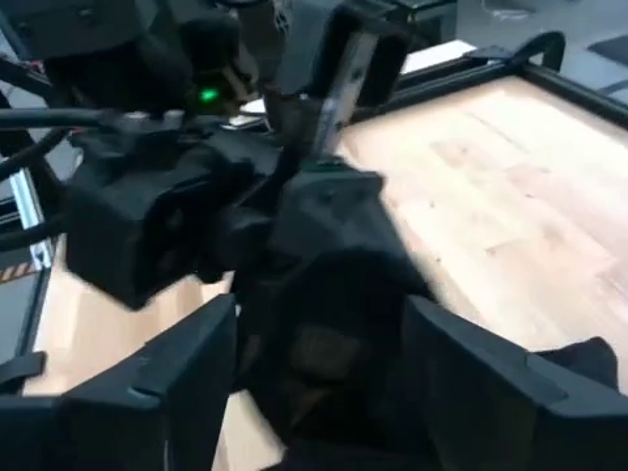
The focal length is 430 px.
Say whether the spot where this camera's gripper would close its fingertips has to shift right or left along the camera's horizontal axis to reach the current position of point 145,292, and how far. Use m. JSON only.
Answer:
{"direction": "left", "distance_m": 0.059}

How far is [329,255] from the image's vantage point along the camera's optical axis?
144mm

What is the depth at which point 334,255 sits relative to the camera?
143mm

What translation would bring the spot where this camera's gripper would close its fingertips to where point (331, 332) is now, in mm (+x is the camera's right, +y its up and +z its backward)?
(3, -16, -43)

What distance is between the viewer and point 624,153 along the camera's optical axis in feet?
1.630

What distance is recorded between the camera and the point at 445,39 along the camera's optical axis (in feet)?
7.253

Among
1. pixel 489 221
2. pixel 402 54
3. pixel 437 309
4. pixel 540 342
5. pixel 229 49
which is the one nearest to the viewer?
pixel 437 309

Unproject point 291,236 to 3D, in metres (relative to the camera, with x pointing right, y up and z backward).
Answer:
(-0.008, 0.000, -0.147)

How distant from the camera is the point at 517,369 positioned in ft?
0.228

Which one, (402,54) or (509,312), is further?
(509,312)

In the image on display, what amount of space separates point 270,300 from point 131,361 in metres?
0.088

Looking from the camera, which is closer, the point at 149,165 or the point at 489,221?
the point at 149,165

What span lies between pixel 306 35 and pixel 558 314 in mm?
325

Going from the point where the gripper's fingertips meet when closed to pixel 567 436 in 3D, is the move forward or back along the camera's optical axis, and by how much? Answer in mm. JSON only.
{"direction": "back", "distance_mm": 54}

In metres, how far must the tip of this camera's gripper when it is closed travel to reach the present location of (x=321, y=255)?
0.037

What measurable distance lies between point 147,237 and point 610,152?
547mm

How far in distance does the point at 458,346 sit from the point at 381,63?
0.404ft

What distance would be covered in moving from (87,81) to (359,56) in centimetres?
11.2

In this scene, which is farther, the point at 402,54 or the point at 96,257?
the point at 402,54

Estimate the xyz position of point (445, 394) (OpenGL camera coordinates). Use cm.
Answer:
(2.6, -3.1, -8.4)

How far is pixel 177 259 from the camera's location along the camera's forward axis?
148 millimetres

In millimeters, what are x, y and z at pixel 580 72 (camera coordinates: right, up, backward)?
(1426, 877, -2370)

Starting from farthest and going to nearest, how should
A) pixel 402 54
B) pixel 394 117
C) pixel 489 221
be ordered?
pixel 394 117 → pixel 489 221 → pixel 402 54

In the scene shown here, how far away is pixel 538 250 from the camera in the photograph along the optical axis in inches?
16.24

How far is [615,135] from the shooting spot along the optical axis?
1.716 ft

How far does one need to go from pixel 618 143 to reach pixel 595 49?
255.1 centimetres

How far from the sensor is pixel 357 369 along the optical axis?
6.02 inches
